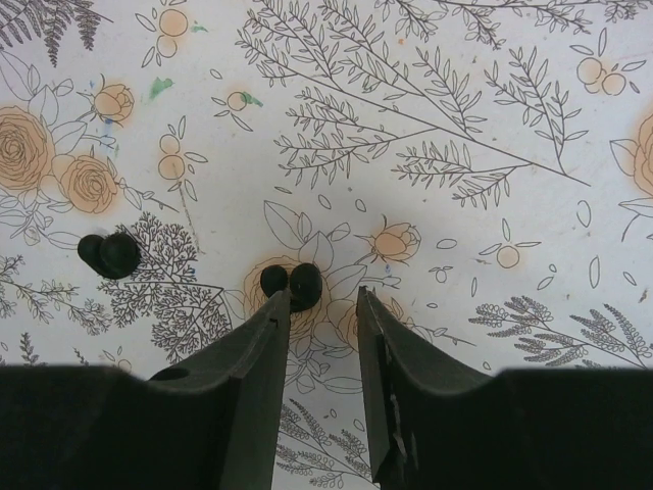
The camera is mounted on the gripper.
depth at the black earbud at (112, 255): 18 cm
